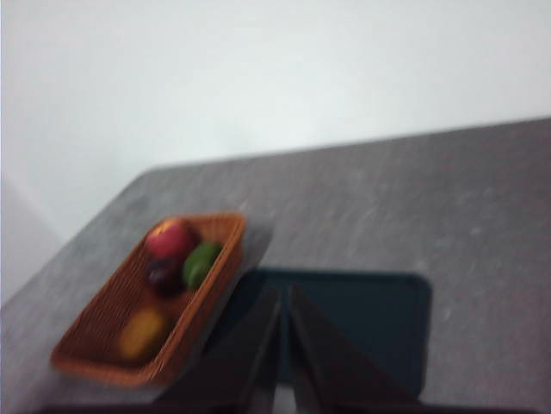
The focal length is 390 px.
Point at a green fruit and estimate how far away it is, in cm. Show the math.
Position in the image: (200, 262)
Opposite edges: (186, 285), (210, 242)
Apparent size = √((210 − 186)² + (285 − 242)²) = 49 px
True size ≈ 7.1 cm
Depth = focal length × true size / apparent size = 390 × 7.1 / 49 = 56.5 cm
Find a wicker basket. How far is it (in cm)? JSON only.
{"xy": [87, 353], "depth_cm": 53.8}
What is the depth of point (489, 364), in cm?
37.9
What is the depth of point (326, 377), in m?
0.074
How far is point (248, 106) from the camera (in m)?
0.860
